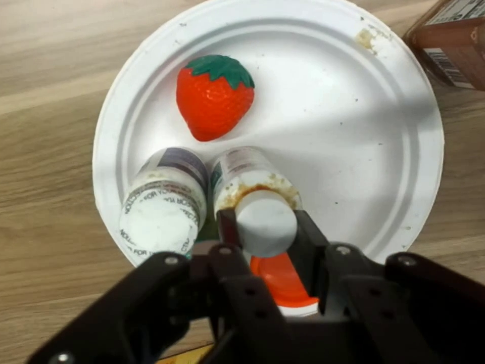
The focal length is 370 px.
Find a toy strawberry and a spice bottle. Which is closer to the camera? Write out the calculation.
Toy strawberry: at (214, 99), depth ~ 19.7 cm
Spice bottle: at (470, 45), depth ~ 16.1 cm
Comparison: 16.1 < 19.7
Closer to the camera: spice bottle
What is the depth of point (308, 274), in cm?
14.1
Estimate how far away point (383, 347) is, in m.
0.077
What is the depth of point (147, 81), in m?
0.220
